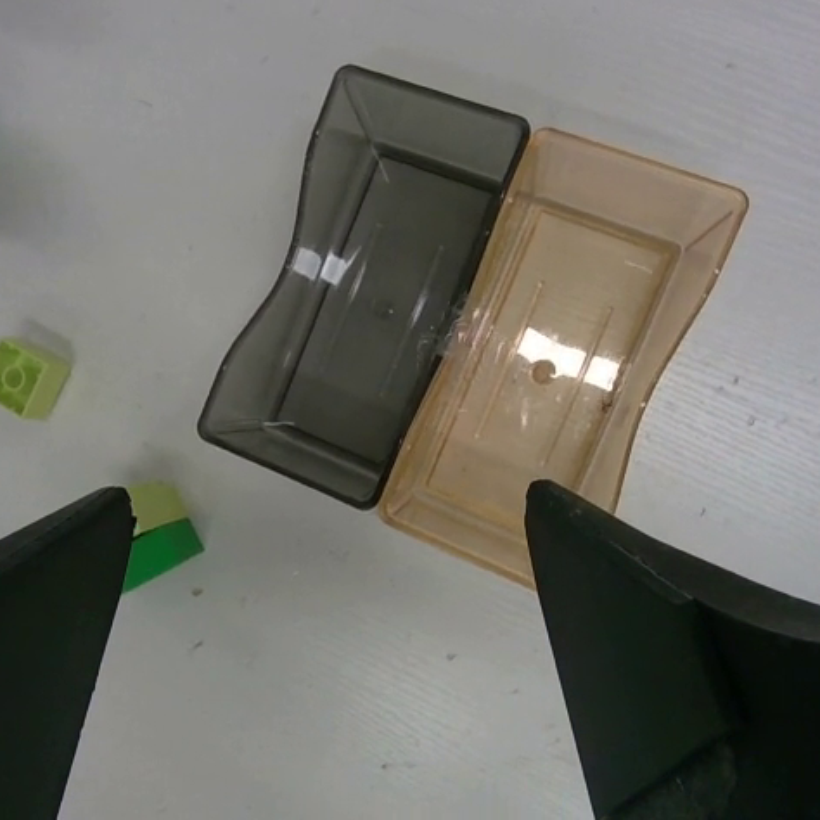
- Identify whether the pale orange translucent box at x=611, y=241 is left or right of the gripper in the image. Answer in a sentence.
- The answer is right.
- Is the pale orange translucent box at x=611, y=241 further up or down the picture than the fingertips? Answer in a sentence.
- The pale orange translucent box at x=611, y=241 is further up in the picture.
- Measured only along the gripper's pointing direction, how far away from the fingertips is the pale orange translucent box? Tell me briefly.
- 0.173 m from the fingertips.
